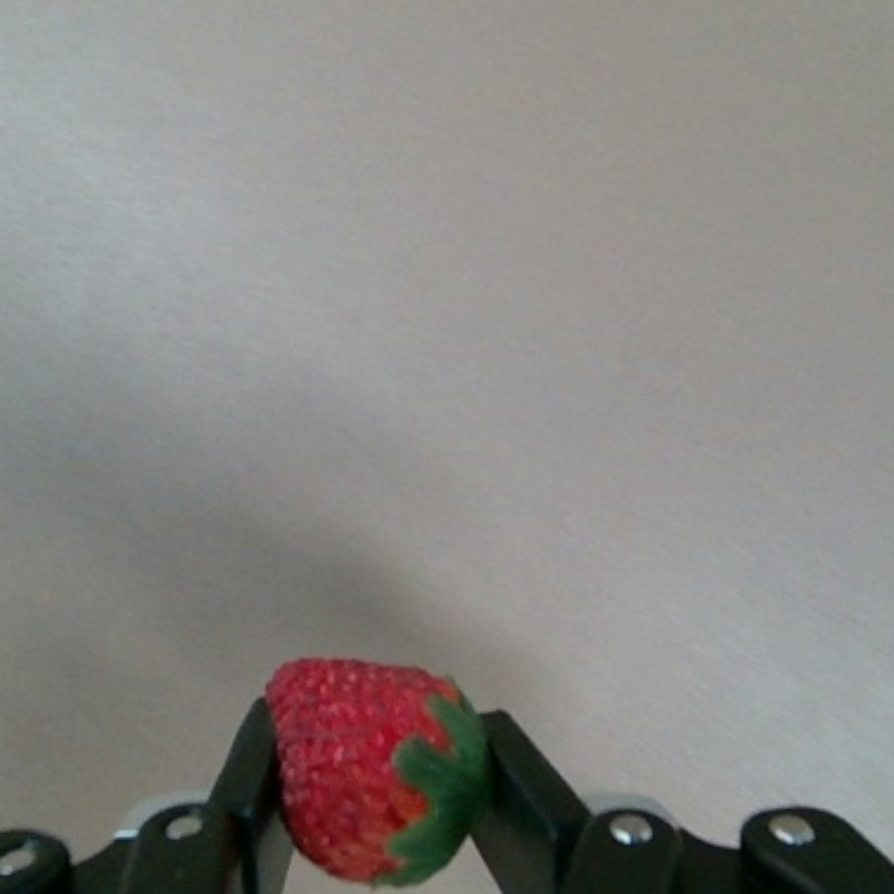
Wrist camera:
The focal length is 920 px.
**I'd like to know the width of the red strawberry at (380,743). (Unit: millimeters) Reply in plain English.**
To fit around the red strawberry at (380,743), the fingers should spread 30 mm.

